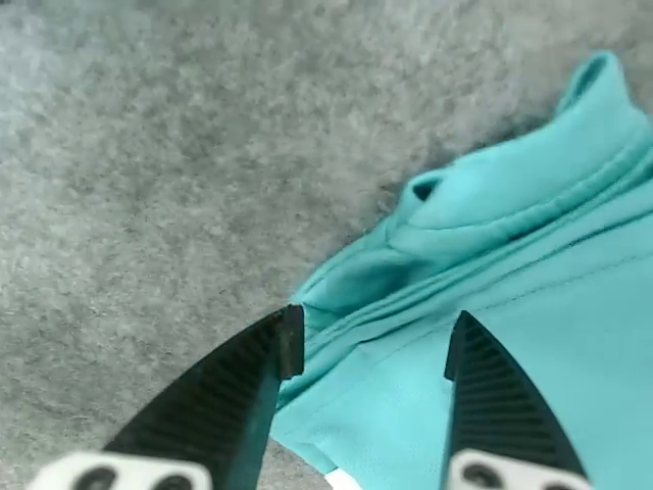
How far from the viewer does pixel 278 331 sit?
0.119m

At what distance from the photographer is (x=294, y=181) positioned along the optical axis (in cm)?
13.4

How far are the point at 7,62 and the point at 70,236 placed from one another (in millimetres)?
51

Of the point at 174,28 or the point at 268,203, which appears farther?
the point at 268,203

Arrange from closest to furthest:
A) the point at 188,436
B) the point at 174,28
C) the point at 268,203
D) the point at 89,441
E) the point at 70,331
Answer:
1. the point at 188,436
2. the point at 174,28
3. the point at 268,203
4. the point at 70,331
5. the point at 89,441

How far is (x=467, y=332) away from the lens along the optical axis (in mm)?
118

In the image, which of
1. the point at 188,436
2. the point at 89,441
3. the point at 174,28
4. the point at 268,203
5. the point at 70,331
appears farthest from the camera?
the point at 89,441

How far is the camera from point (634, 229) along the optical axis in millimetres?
123

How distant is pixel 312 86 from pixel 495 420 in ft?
0.294

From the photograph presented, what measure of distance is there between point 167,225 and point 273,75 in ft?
0.186

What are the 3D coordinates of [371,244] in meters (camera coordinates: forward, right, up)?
(0.135, 0.010, 0.000)

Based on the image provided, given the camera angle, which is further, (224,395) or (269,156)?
(269,156)

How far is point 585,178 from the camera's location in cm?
11.6

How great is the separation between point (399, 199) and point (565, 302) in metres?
0.057

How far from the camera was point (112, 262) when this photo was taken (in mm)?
149

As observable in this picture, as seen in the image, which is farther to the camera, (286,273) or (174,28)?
(286,273)

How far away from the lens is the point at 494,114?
4.87 inches

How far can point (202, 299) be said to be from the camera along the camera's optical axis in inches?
6.11

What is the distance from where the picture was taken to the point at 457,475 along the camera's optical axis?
7.3 cm

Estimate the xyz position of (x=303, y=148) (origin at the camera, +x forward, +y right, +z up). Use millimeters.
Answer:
(129, -9, 27)

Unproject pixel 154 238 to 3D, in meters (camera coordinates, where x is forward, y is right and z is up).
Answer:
(0.144, -0.057, 0.002)

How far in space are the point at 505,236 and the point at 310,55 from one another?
0.230 ft

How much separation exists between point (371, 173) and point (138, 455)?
9.0 centimetres
